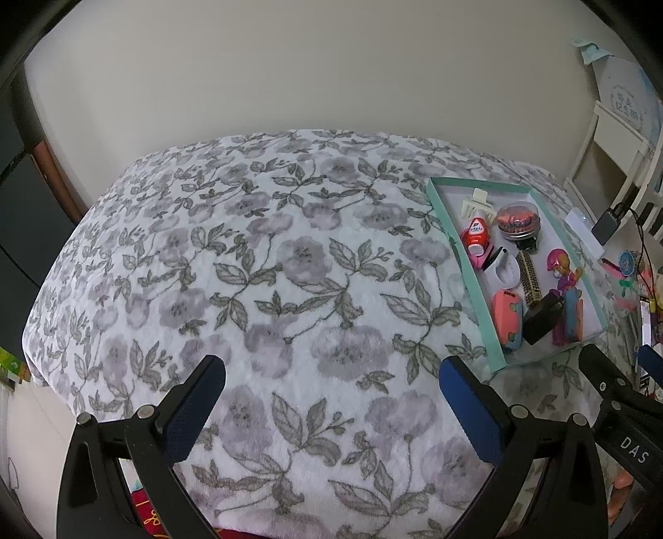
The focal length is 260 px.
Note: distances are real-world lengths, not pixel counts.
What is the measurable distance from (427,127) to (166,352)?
2.186 feet

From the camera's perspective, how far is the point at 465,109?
1.390 ft

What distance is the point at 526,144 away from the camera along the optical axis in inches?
17.02

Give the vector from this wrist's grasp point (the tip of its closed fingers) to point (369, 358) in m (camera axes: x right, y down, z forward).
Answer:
(0.040, 0.039, 0.116)

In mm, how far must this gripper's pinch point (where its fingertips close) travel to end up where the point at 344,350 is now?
126

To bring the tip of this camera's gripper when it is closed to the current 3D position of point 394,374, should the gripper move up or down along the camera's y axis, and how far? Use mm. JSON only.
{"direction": "down", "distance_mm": 53}

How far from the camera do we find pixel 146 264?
1.094 ft

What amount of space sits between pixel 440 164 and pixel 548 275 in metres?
0.294

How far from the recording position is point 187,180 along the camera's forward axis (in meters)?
0.460

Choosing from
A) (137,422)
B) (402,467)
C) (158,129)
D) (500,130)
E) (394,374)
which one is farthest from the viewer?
(158,129)

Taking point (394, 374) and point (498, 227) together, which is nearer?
point (394, 374)

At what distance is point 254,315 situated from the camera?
0.916ft

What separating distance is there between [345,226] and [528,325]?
27.2 cm

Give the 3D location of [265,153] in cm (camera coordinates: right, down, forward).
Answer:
(-13.9, -28.4, 48.4)

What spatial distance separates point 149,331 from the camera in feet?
0.884

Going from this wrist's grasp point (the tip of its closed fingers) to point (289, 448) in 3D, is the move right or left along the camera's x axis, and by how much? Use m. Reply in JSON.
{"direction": "left", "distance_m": 0.038}

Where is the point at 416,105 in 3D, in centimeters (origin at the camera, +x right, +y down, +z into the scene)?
(19.7, -40.9, 45.2)

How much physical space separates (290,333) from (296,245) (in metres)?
0.124

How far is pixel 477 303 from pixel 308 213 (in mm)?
260

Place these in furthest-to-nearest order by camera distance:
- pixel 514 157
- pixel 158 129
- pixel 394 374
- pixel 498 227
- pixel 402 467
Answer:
1. pixel 158 129
2. pixel 514 157
3. pixel 498 227
4. pixel 394 374
5. pixel 402 467

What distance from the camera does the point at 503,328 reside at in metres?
0.227

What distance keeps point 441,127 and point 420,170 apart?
0.201 m

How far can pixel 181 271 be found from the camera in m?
0.320

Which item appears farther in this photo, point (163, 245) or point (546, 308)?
point (163, 245)

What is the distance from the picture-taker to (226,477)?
0.589 ft

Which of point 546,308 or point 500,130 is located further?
point 500,130

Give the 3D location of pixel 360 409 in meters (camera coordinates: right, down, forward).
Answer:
(0.029, 0.117, 0.219)
